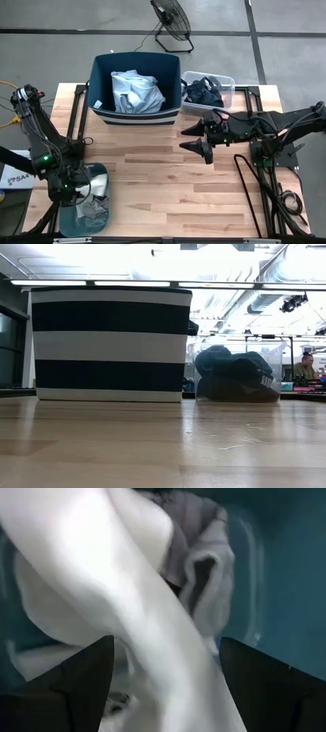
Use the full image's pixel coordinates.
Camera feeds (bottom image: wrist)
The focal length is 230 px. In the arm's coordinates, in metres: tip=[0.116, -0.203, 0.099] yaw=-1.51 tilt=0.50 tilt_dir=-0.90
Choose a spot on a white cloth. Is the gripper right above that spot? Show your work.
White cloth: pixel (130, 600)
Where the gripper would land: (166, 647)
Offset right in the image ≈ -0.018 m
Offset up in the image ≈ 0.024 m
Image right, in the arm's axes = (cos(yaw), sin(yaw)) = (cos(-1.51), sin(-1.51)) = (0.061, -0.998)
Image up, in the arm's axes = (-sin(yaw), cos(yaw)) = (0.998, 0.061)
Move = offset right × image right + offset up × image up = -0.018 × (0.061, -0.998) + 0.024 × (0.998, 0.061) = (0.023, 0.019) m
Goal = tip + move = (0.116, -0.203) + (0.023, 0.019) = (0.139, -0.184) m
Length of the move = √(0.023² + 0.019²) = 0.030 m
Lined up (within 0.02 m)? 0.030 ≥ 0.02, so no
